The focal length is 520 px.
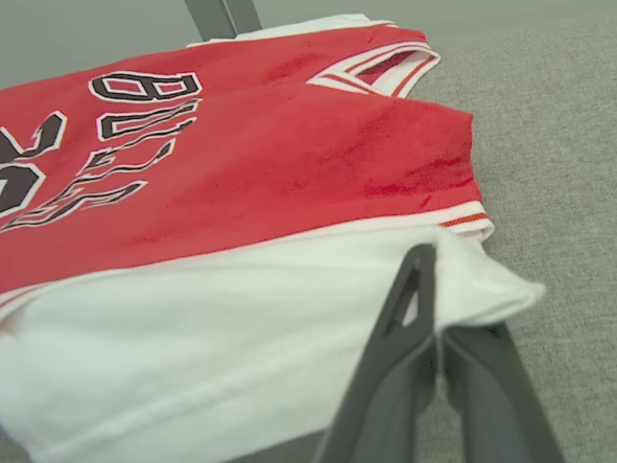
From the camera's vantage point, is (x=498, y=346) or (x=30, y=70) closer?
(x=498, y=346)

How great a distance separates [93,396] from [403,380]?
85mm

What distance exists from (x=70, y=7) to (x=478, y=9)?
46.9cm

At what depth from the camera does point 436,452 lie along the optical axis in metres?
0.144

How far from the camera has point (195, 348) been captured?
12.8 cm

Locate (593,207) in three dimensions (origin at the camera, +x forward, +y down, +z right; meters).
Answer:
(0.189, -0.009, 0.113)

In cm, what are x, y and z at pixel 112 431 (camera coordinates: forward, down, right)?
(12.8, 4.5, -4.3)

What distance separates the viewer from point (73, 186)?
0.862ft

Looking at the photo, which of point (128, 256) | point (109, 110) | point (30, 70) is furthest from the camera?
point (30, 70)

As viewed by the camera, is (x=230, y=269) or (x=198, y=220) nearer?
(x=230, y=269)

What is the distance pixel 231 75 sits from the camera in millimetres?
315

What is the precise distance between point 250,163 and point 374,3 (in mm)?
459

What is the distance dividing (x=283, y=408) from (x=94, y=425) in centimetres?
4.3

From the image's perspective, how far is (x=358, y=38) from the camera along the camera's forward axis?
0.320m

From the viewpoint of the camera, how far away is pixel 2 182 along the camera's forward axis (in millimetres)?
284

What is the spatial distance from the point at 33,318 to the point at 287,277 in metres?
0.062

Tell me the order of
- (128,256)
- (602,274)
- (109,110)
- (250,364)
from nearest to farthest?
(250,364)
(602,274)
(128,256)
(109,110)

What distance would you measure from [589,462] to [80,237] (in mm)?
191

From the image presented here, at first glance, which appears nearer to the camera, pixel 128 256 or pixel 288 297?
pixel 288 297

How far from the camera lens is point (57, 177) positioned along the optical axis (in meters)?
0.276

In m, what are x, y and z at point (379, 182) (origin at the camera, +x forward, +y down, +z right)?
(0.192, -0.018, 0.027)

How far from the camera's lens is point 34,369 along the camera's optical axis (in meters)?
0.133

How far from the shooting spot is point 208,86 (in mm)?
316
